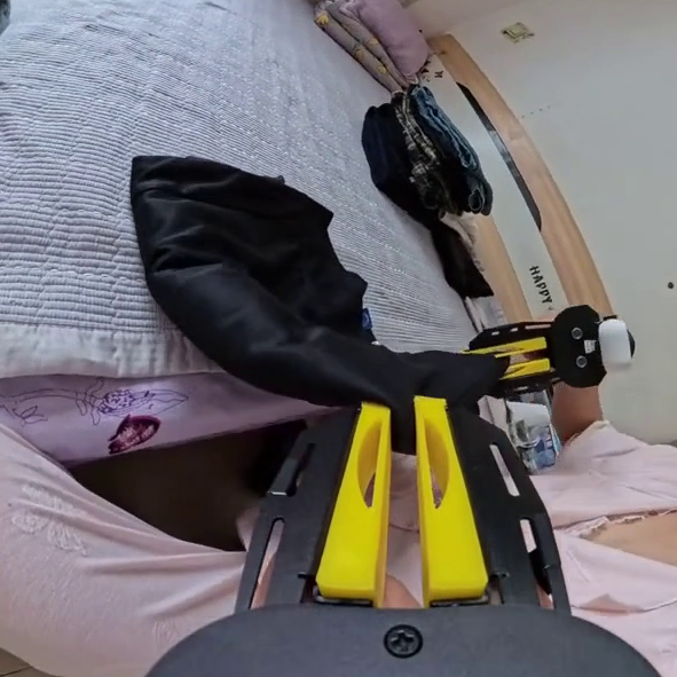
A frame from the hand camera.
Now find how far the surface at (141,458) is from the surface at (291,567). Answer in centimeters.
34.1 centimeters
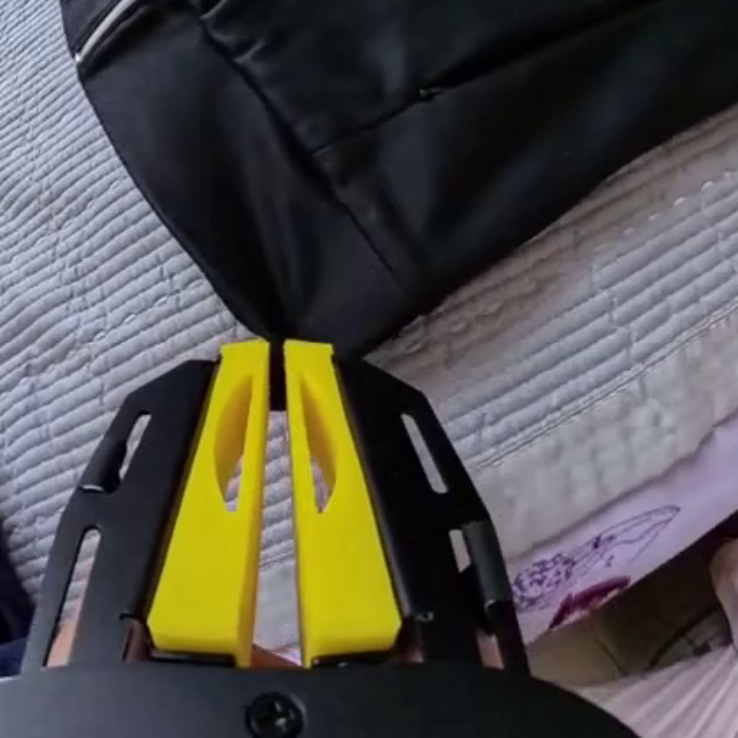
Now find how far the surface at (394,731) is from the surface at (382,208). Answer in centimeters.
20.0 centimeters
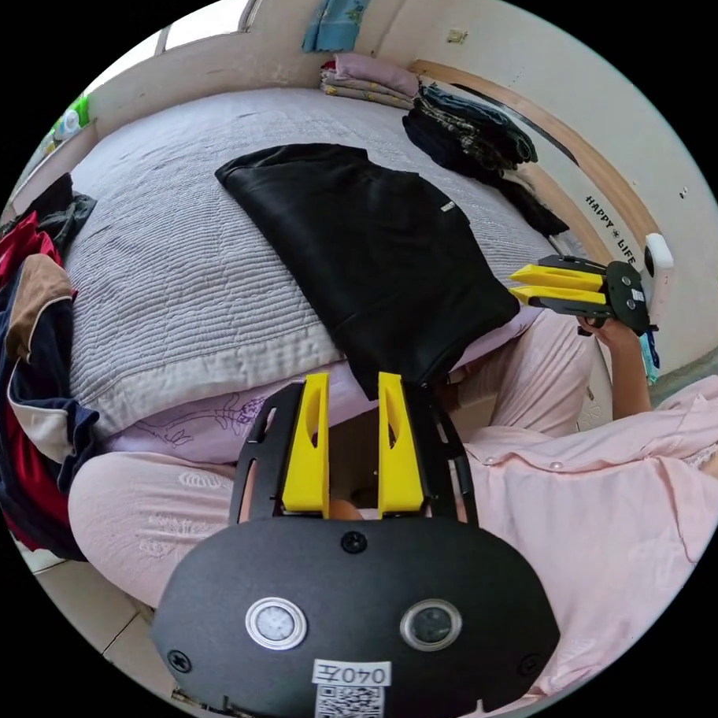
Now find how far the surface at (300,452) is from the surface at (314,473). Answer in centimeters.
1.1 centimeters
